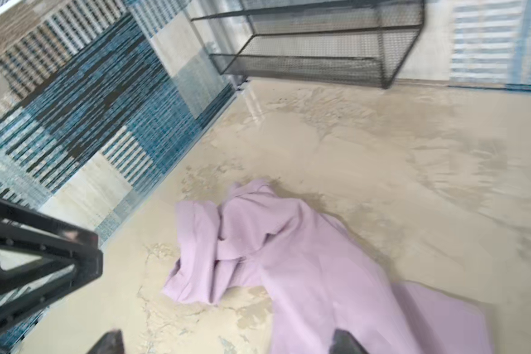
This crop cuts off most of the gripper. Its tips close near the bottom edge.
Is the cloth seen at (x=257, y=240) leftward or rightward of the gripper? -> right
